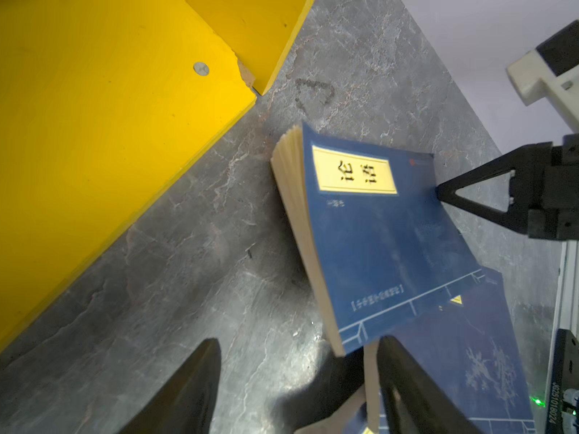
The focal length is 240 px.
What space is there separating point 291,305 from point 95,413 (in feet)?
0.365

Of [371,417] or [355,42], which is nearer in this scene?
[371,417]

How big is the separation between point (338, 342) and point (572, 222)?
172 mm

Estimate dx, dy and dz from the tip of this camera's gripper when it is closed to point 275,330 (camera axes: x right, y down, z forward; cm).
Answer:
(-1.0, 2.1, 6.8)

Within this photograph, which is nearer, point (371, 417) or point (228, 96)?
point (371, 417)

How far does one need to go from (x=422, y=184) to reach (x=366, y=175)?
0.280 ft

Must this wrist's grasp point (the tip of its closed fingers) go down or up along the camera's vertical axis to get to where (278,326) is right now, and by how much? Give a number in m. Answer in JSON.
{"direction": "down", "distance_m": 0.019}

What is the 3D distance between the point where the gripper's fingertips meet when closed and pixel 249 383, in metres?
0.076

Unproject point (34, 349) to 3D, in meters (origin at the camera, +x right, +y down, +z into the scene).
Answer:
(-0.117, 0.057, 0.116)

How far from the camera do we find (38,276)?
0.115 meters

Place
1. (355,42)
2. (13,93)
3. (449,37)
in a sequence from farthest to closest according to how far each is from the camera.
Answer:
(449,37) → (355,42) → (13,93)

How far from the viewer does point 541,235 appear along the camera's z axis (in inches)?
6.69

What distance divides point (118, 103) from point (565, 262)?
59.8 cm

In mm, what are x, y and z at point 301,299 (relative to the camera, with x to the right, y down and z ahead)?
(9, 55, 175)

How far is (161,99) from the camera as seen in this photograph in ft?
0.502

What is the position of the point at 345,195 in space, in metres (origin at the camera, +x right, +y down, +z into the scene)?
(0.040, -0.014, 0.171)

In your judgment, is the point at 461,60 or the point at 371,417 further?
the point at 461,60

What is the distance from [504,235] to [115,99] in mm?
428

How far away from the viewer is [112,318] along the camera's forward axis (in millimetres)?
130

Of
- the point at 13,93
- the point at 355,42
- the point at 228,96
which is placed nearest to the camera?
the point at 13,93

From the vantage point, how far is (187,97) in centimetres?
16.0

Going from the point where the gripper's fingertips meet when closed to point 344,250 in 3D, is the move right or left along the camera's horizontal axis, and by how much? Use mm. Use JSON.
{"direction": "right", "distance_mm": 33}

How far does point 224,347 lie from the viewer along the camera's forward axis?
14.9cm

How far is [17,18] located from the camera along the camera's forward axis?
5.09 inches

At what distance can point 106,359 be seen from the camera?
4.94 inches

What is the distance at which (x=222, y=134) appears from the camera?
0.173m

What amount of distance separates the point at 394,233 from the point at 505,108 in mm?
311
